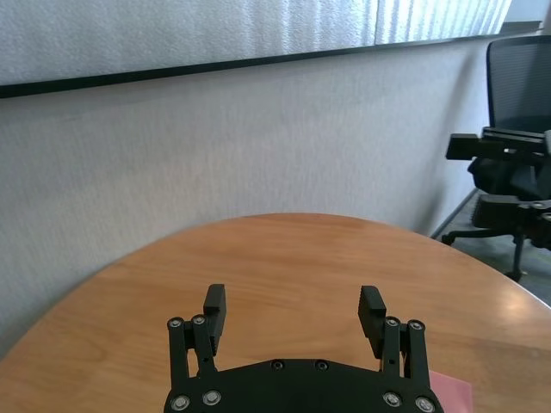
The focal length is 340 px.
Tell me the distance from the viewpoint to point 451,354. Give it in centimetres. 32.8
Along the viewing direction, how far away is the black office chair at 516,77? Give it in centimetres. 129.6
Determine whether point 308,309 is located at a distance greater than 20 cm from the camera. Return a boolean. True
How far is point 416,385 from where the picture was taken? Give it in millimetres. 101
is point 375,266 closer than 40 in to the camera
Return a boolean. True
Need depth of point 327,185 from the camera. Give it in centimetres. 86.2
